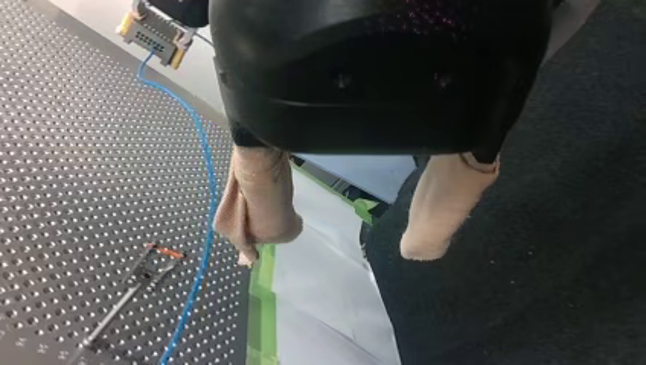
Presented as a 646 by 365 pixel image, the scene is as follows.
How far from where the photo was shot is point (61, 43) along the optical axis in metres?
0.804

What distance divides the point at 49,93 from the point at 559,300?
871 millimetres

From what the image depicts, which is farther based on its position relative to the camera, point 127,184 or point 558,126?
point 558,126

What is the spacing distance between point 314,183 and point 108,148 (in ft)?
1.695

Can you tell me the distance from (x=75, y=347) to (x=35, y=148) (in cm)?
28.7

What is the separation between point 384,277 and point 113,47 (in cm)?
73.9

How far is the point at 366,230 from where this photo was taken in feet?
3.832

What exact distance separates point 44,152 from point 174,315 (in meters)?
0.279

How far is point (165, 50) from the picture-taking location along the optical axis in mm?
450

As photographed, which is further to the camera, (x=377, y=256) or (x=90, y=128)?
(x=377, y=256)

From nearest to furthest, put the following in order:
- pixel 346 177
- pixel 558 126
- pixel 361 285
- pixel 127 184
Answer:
pixel 127 184, pixel 558 126, pixel 361 285, pixel 346 177

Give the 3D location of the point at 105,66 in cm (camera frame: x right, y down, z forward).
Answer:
(-40.6, -23.9, 84.9)

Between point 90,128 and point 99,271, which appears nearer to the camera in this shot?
point 99,271

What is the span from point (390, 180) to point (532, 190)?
49.8 cm

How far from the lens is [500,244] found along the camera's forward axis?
0.877 metres

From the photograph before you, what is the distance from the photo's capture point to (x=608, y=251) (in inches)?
29.04

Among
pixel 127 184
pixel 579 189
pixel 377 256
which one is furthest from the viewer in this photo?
pixel 377 256

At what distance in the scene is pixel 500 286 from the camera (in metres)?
0.852

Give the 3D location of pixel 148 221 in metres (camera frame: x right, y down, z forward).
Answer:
(-0.256, 0.035, 0.661)

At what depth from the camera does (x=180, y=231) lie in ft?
2.264

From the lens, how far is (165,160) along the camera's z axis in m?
0.780

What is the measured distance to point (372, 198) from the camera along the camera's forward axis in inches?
48.48

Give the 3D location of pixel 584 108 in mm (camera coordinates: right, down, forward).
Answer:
(454, -157, 825)
